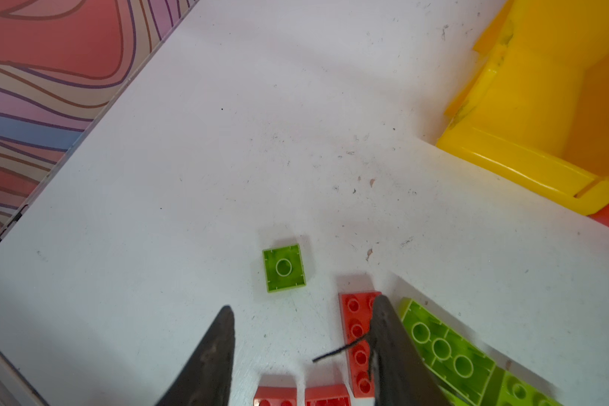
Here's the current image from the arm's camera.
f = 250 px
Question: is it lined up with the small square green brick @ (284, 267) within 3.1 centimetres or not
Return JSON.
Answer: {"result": false}

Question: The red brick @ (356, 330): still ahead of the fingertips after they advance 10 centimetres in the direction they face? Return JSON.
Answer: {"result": false}

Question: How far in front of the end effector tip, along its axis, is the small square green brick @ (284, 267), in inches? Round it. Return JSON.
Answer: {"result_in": 4}

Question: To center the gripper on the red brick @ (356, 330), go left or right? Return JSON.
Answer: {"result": "right"}

